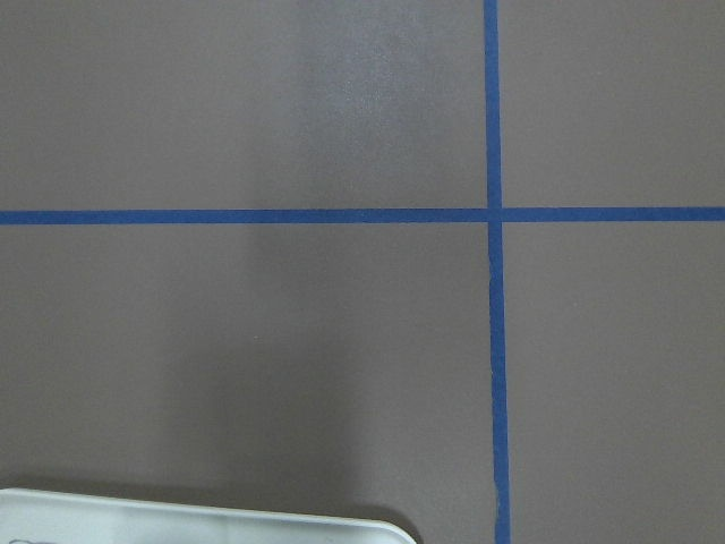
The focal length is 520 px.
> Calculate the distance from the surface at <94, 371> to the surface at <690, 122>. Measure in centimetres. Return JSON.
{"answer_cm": 44.9}
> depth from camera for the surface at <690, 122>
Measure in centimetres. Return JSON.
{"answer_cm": 36.5}
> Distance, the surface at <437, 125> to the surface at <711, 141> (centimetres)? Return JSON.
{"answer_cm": 19.1}
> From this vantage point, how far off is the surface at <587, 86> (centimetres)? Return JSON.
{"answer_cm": 36.9}
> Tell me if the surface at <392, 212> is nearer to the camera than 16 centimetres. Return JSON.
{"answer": false}
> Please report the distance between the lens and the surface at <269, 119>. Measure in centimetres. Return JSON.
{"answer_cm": 37.3}
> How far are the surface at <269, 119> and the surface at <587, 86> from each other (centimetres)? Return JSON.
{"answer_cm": 22.7}
